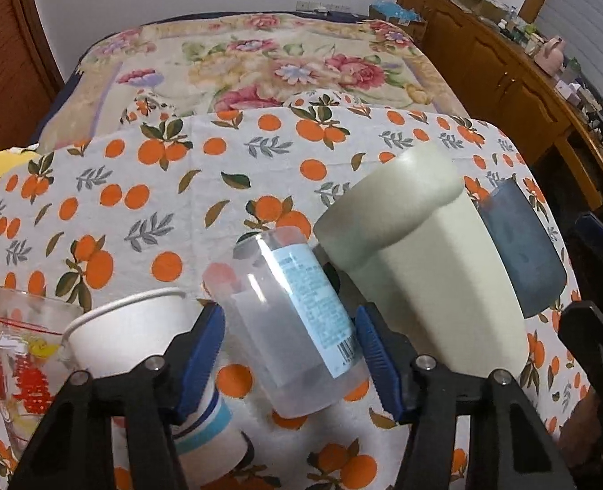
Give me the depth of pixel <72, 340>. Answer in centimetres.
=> That's 8.0 centimetres.
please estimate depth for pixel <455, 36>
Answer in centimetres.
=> It's 106.4 centimetres away.
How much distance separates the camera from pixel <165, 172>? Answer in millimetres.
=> The depth is 185 millimetres.
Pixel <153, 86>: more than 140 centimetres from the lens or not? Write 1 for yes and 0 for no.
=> 0
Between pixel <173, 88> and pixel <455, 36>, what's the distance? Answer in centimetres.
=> That's roughly 155.0 centimetres.
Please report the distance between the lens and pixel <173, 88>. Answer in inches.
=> That's 23.0 inches.
